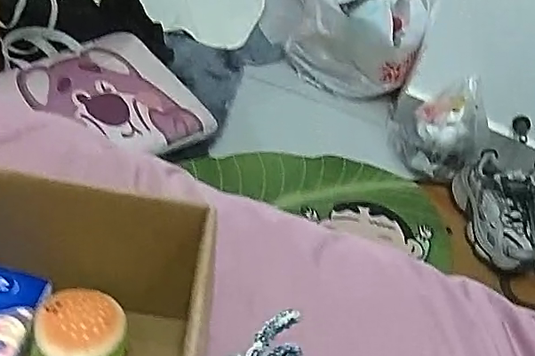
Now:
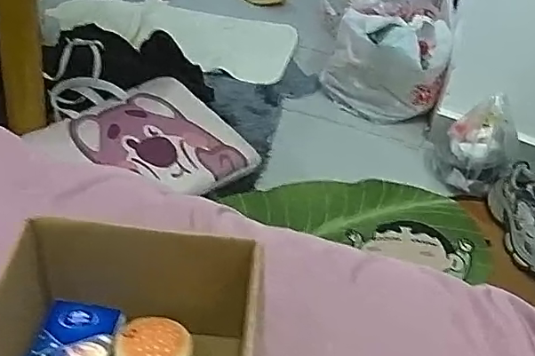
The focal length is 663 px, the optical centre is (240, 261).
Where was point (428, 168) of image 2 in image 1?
[392, 148]
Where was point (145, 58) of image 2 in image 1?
[104, 12]
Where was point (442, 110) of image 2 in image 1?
[410, 90]
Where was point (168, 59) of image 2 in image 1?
[128, 15]
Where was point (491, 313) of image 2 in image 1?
[467, 309]
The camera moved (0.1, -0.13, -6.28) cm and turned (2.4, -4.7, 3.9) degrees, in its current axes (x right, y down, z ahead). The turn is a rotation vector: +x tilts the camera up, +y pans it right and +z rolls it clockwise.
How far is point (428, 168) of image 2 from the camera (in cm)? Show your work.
Match in image 1: (392, 148)
Lens distortion: too large to triangulate
Depth: about 130.9 cm
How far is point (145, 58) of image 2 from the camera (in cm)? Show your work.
Match in image 1: (104, 12)
Lens distortion: too large to triangulate
Depth: about 129.6 cm
